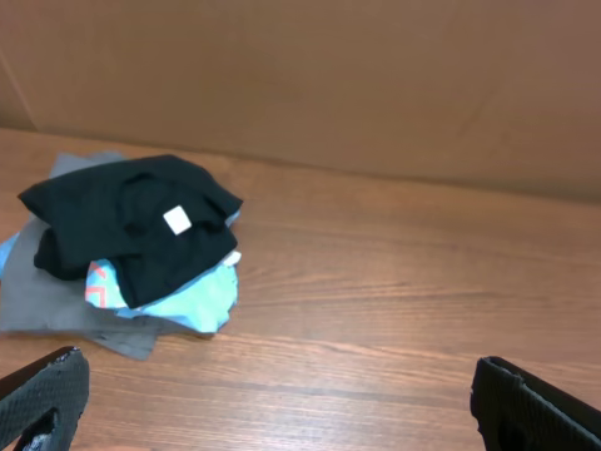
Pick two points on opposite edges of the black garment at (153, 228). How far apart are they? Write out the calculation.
Actual span ≈ 27.8 cm
Endpoints: (35, 255), (236, 210)
Apparent span = √((236 − 35)² + (255 − 210)²) = 206 px
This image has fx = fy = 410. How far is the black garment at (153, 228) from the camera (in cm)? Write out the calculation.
Distance = focal length × actual span ÷ apparent span = 410 × 27.8 ÷ 206 = 55.3 cm
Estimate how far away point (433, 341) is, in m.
0.66
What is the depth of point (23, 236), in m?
0.58
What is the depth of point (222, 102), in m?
0.72
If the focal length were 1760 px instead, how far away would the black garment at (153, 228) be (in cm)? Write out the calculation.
Distance = focal length × actual span ÷ apparent span = 1760 × 27.8 ÷ 206 = 237.5 cm
